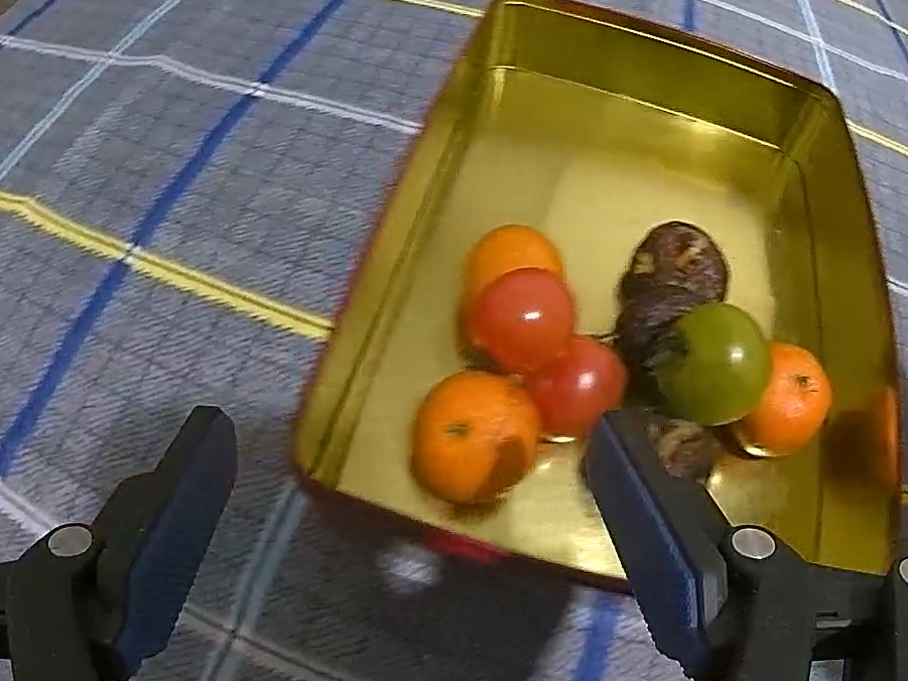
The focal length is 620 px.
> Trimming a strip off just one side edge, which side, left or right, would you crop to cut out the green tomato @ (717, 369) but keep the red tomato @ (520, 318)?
Right.
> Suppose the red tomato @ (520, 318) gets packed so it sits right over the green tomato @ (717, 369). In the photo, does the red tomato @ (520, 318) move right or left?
Right.
